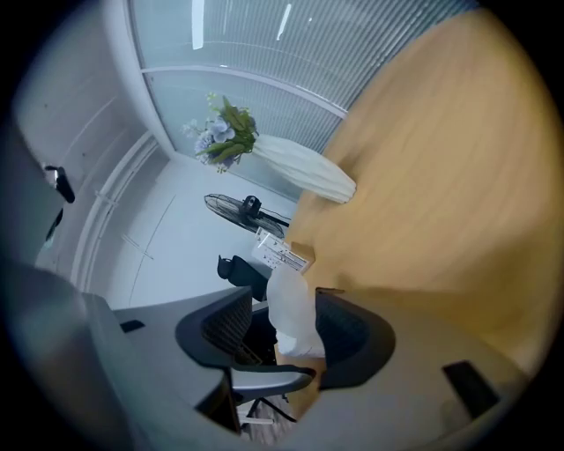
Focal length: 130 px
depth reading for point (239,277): 1.28 metres
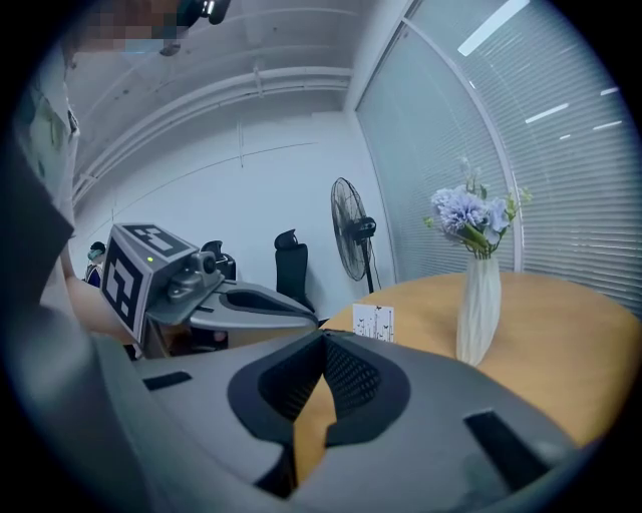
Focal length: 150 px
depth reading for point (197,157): 1.43 metres
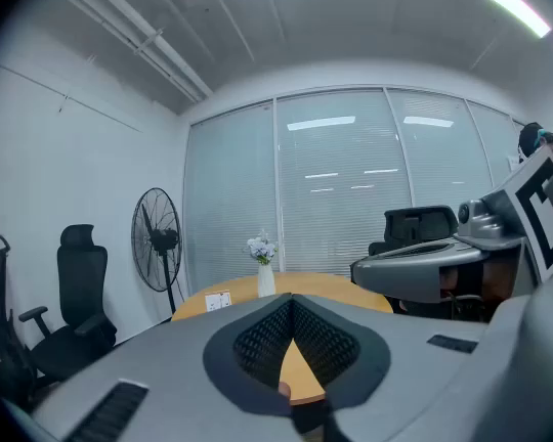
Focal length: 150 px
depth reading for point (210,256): 1.50 metres
